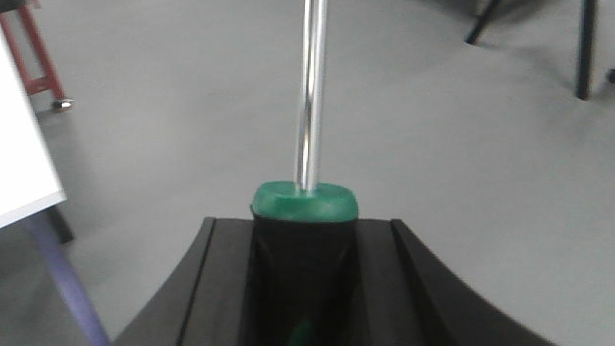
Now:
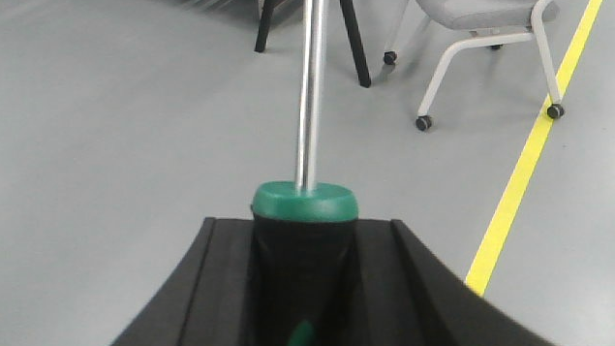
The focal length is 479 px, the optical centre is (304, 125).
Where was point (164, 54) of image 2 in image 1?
[379, 29]
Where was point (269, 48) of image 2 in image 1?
[483, 42]
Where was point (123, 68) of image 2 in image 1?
[342, 34]
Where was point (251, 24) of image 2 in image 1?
[466, 16]
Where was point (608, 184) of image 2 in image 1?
out of view
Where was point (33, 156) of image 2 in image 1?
[263, 90]
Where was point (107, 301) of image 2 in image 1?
hidden
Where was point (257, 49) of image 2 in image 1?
[469, 41]
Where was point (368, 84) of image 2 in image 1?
[584, 97]
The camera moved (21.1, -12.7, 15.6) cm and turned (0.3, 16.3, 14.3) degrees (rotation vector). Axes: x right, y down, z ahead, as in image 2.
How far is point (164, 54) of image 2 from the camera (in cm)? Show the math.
In image 1: (379, 29)
Lens distortion: small
Corrected for the turn = (379, 29) rotated by (-0.3, -16.3, -14.3) degrees = (217, 33)
Parallax in x = 217 - 164 = 53 px
Pixels from centre = 217 - 304 = -87 px
Depth = (focal length × move right - pixels from centre × move ahead) / parallax = (479 × 21.1 - (-87) × 15.6) / 53 = (10106.9 - (-1357.2)) / 53 = 11464.1 / 53 = 216.3 cm
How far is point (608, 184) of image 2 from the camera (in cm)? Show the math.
In image 1: out of view, so can't triangulate
Depth by eye ≈ 155.4 cm
